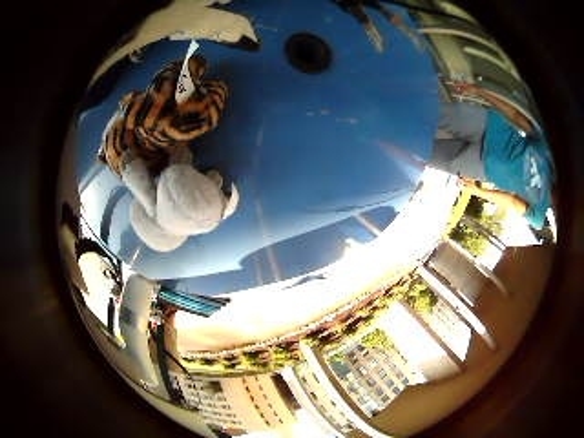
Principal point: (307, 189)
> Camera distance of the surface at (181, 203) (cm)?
Approx. 9.0 cm
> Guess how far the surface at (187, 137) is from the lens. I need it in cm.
Approx. 8.4 cm
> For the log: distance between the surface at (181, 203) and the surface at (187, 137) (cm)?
Approx. 5.5 cm
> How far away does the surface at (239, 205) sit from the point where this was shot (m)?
Approx. 0.198 m
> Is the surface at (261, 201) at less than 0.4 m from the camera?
Yep
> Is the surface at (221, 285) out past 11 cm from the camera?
Yep
